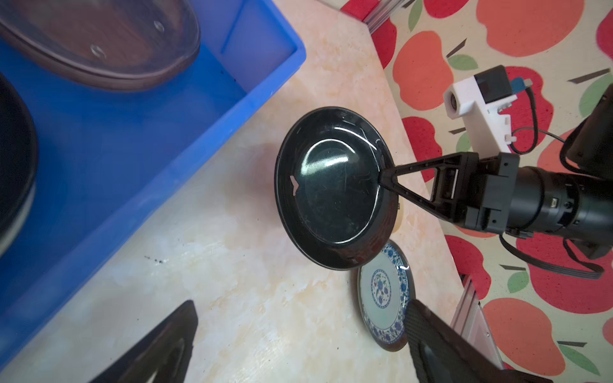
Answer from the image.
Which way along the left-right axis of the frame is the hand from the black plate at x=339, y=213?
Left.
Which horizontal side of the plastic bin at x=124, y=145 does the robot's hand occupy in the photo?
Right.
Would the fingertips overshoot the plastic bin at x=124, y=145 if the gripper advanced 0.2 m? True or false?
True.
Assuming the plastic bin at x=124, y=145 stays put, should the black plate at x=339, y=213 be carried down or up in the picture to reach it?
Up.
